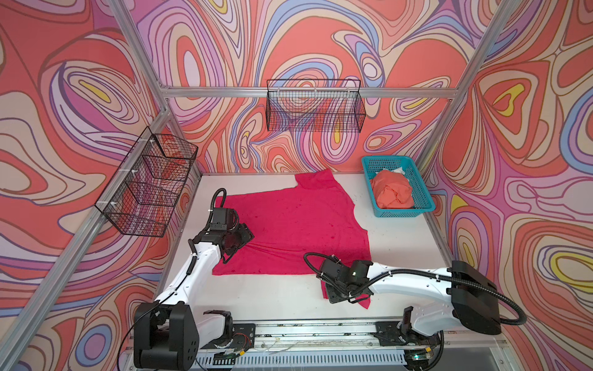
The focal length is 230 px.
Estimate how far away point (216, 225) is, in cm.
66.1
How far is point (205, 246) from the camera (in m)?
0.561
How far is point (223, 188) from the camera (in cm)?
72.6
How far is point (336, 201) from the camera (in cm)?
111.1
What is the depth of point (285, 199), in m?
1.162
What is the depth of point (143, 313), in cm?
39.7
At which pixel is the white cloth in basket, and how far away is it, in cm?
(401, 172), 120.1 cm
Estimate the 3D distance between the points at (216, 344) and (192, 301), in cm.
32.4
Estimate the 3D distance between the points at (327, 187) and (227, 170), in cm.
56.4
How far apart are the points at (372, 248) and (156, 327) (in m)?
0.787
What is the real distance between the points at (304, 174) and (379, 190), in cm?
40.9
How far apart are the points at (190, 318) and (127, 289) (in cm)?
48.9
